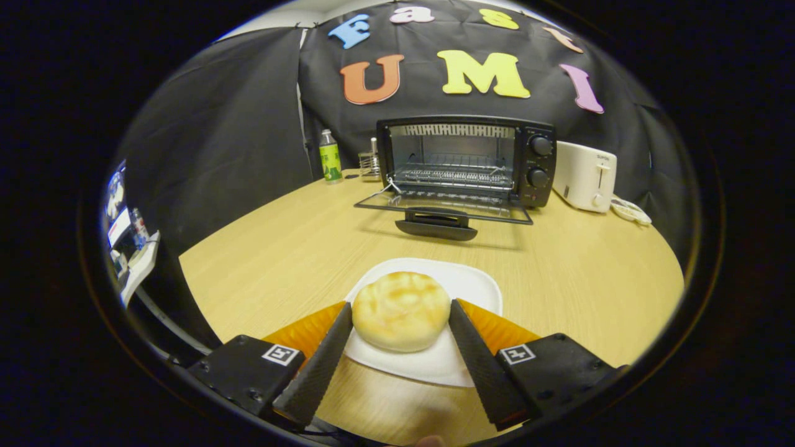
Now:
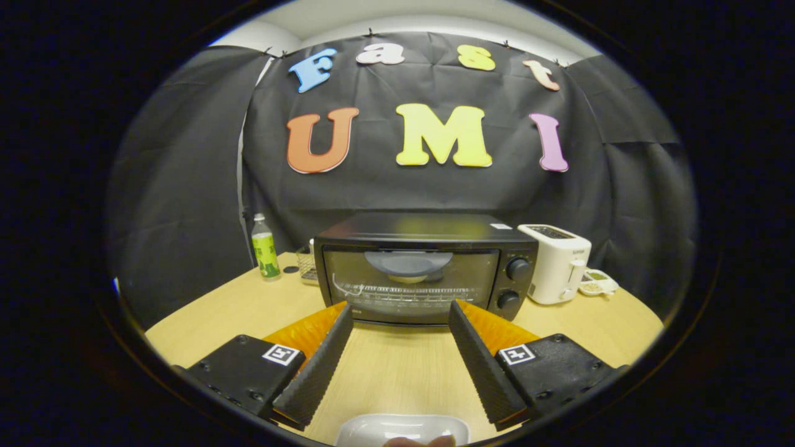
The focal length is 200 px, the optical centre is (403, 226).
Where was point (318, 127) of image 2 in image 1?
[370, 70]
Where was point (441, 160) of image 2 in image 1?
[483, 90]
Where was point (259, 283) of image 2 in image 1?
[323, 187]
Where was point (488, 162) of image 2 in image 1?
[526, 95]
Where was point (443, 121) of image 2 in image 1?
[481, 63]
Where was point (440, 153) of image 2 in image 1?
[481, 85]
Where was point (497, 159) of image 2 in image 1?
[534, 93]
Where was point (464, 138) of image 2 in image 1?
[501, 75]
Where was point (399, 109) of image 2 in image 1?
[439, 54]
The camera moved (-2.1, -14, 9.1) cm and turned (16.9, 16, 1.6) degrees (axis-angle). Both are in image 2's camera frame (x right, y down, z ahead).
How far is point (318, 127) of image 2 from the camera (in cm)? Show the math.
Match in image 1: (370, 70)
Lens distortion: too large to triangulate
Estimated depth ≈ 62.5 cm
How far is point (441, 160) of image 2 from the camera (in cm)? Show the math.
Match in image 1: (483, 90)
Lens distortion: too large to triangulate
Estimated depth ≈ 63.6 cm
